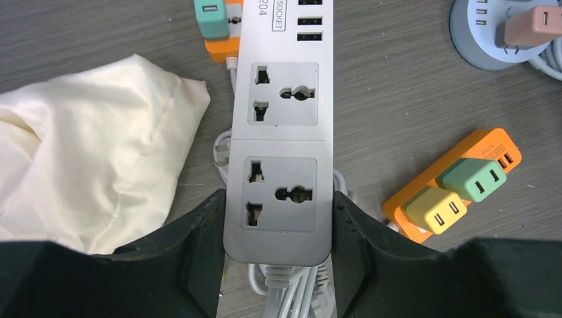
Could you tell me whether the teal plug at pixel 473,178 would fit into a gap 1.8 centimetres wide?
no
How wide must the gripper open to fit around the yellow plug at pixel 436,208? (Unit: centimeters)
4.8
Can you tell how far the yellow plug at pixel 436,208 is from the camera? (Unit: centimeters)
26.2
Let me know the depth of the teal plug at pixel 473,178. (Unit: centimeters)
26.3
